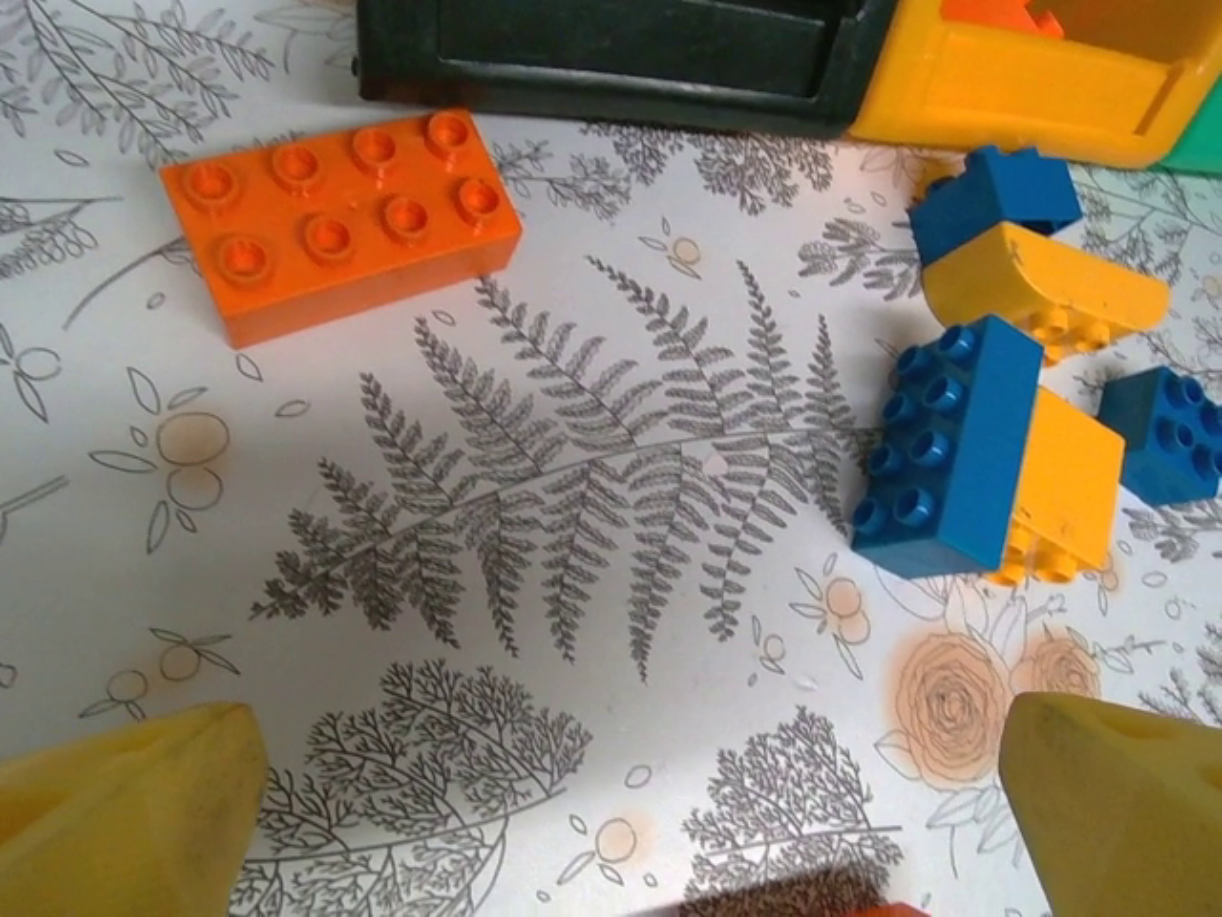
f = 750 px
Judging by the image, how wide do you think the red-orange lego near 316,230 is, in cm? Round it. 3 centimeters
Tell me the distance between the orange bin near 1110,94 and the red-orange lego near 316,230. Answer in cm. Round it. 22 centimeters
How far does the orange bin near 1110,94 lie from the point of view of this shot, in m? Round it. 0.21 meters
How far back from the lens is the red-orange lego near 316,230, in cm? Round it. 14 centimeters
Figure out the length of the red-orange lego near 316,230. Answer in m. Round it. 0.06 meters
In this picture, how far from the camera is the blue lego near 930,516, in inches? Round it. 7 inches
